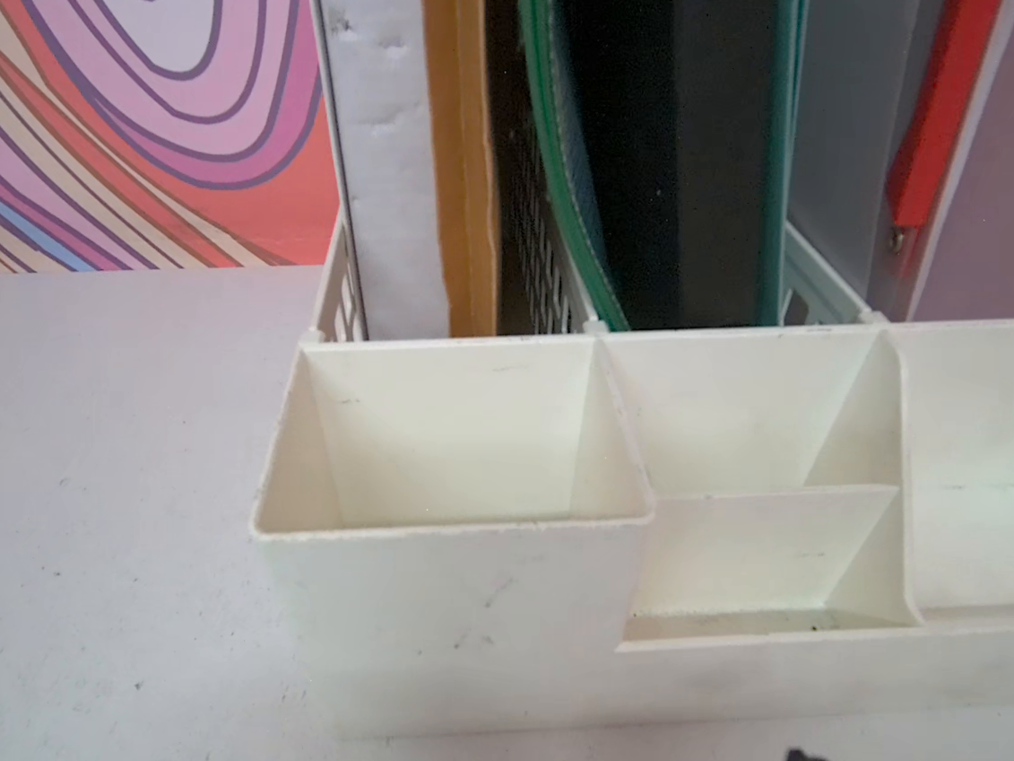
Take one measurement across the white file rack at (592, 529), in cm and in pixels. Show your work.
Actual span ≈ 10.9 cm
Opposite edges: (812, 328), (812, 712)
Apparent span = 712 - 328 = 384 px
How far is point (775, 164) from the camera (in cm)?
15.6
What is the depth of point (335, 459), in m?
0.188
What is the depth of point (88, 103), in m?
0.366
